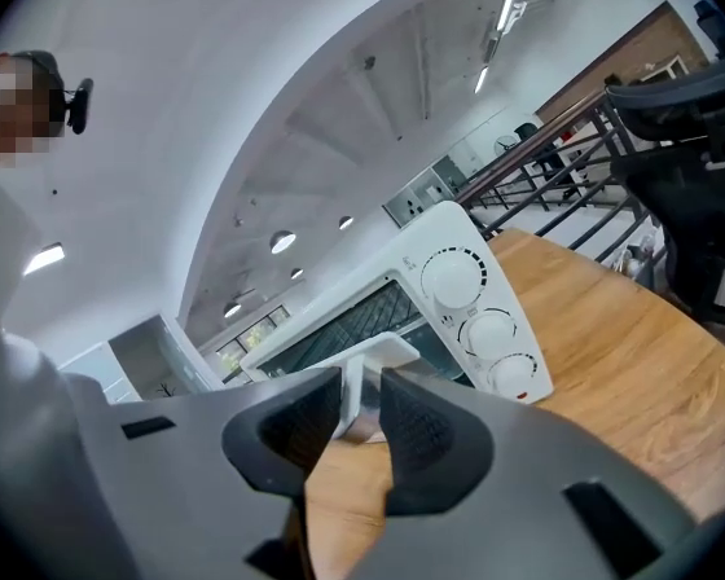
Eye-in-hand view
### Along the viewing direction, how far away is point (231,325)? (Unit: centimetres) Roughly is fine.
approx. 551 cm

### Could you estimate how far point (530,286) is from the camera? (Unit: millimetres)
approx. 364 mm

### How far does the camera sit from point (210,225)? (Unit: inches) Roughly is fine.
approx. 58 in

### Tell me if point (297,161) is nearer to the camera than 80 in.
no

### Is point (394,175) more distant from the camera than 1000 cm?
no

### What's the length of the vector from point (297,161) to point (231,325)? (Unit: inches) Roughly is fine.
approx. 203 in

